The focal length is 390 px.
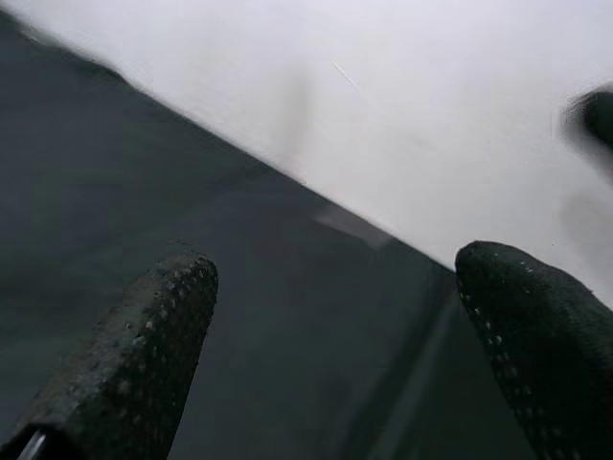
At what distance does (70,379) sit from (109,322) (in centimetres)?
1.1

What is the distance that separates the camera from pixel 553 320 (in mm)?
68

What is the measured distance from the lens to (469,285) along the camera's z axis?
94 millimetres

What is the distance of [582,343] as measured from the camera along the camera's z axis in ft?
0.202

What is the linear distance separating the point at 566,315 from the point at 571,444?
0.020 meters

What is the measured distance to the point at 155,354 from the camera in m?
0.065

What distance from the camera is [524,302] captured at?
7.5 cm

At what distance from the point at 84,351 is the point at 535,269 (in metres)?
0.083

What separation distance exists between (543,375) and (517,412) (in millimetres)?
11

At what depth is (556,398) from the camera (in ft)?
0.214

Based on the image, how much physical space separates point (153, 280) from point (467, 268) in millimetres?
71

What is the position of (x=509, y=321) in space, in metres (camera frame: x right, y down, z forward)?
(0.040, 0.019, 0.079)

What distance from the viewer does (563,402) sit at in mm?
64

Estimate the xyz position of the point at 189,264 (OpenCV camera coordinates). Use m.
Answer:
(-0.027, 0.008, 0.086)

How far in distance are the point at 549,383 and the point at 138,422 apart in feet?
0.226

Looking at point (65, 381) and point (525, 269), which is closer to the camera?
point (65, 381)

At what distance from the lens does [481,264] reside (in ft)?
0.292

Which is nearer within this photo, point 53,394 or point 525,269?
point 53,394

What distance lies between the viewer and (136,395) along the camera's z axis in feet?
0.199

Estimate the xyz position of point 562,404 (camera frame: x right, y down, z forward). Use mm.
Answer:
(42, 29, 64)
